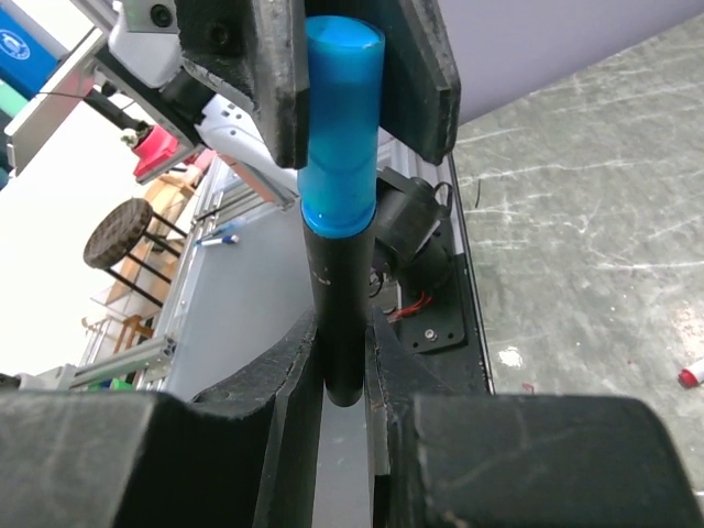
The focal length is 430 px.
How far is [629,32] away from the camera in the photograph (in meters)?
0.56

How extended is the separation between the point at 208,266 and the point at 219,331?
179 millimetres

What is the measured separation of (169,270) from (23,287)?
2.010 feet

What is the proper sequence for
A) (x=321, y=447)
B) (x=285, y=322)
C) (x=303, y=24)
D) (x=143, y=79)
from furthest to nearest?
(x=285, y=322), (x=321, y=447), (x=143, y=79), (x=303, y=24)

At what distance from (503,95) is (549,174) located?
0.641 ft

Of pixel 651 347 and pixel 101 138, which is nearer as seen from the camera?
pixel 651 347

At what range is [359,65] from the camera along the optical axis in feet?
0.21

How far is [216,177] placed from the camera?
1.04 metres

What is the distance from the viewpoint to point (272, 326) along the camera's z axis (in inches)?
24.44

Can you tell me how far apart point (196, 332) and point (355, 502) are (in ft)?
1.39

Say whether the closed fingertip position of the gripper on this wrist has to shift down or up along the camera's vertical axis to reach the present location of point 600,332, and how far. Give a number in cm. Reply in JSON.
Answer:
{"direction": "down", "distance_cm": 4.4}

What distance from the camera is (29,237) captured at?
193.8 centimetres

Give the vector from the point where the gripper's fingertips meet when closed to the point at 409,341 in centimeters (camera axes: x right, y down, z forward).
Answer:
(5.9, 6.8, 32.2)

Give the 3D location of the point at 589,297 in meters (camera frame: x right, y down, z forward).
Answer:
(0.214, 0.033, 0.402)

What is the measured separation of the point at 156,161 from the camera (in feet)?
4.11

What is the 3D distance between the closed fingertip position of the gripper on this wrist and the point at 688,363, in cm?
32.4

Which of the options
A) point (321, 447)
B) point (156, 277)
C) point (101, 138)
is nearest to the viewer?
point (321, 447)

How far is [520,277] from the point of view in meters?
0.45

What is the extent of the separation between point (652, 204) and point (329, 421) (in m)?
0.40

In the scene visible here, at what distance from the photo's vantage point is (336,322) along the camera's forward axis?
0.361 ft

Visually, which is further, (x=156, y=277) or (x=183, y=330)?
(x=156, y=277)

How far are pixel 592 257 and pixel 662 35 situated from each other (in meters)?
0.33

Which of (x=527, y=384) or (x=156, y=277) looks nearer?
(x=527, y=384)

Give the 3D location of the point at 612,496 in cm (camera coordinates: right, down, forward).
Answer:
(1.7, 1.6, 2.9)

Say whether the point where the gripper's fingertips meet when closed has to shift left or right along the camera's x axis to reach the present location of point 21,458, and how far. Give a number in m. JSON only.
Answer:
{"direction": "left", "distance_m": 0.019}

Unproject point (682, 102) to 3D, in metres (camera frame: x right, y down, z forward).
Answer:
(0.350, -0.173, 0.464)

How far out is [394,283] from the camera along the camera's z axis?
1.739ft
